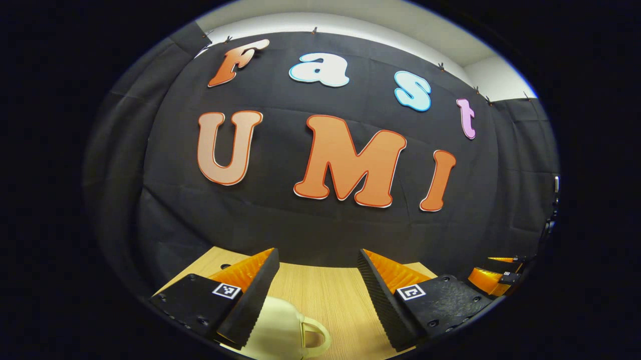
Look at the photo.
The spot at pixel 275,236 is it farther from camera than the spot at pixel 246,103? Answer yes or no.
Yes
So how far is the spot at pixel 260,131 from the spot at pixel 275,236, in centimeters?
Approximately 44 cm
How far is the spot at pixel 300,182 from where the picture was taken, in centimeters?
Approximately 53 cm
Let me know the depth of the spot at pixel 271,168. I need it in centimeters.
Approximately 52 cm
